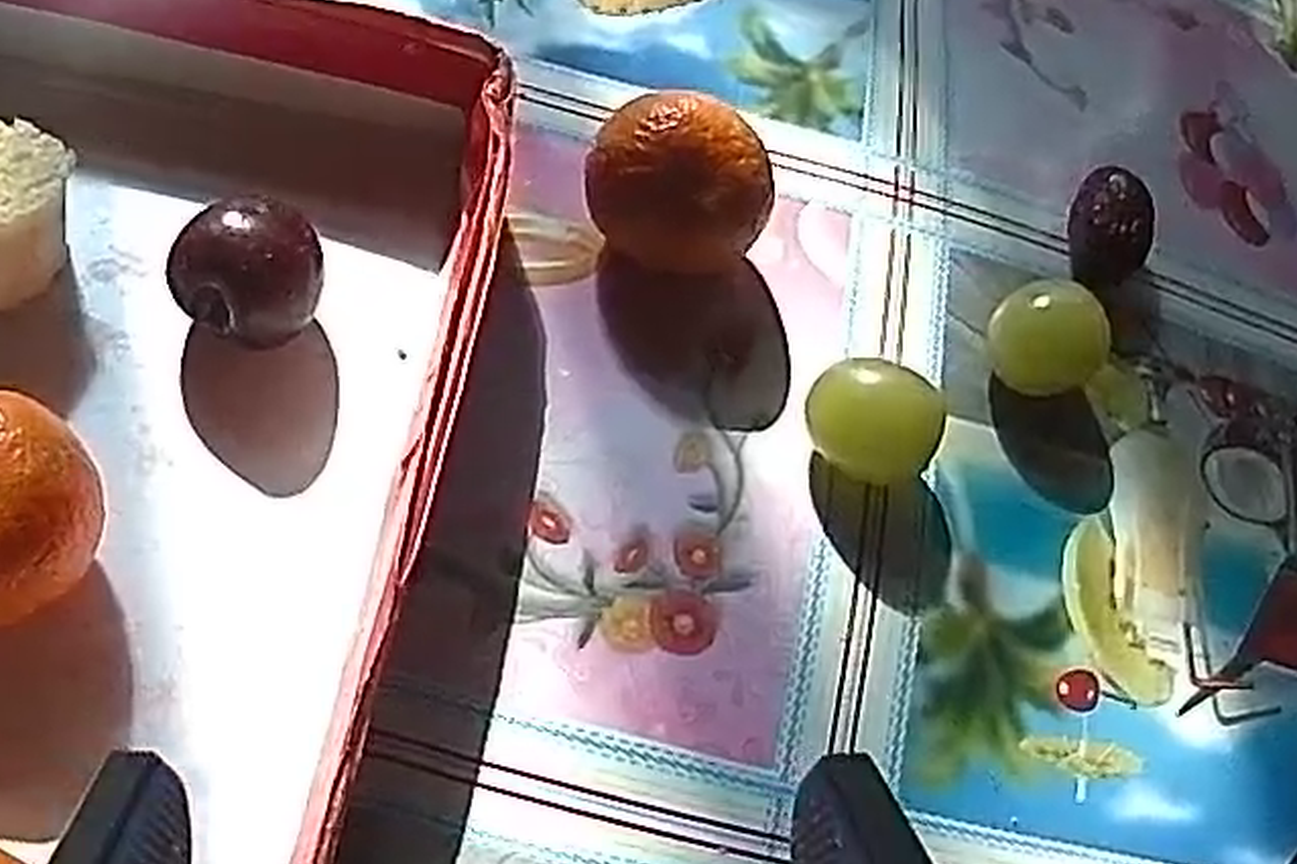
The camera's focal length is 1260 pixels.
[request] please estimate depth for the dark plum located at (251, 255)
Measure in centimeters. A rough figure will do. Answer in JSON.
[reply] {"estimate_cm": 21}
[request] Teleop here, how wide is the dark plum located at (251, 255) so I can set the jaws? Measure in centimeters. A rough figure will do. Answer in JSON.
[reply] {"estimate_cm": 3}
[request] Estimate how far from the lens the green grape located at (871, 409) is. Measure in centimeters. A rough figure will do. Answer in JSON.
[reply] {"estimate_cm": 22}
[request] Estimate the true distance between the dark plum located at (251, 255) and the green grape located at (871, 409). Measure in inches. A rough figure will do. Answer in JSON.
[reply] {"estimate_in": 4}
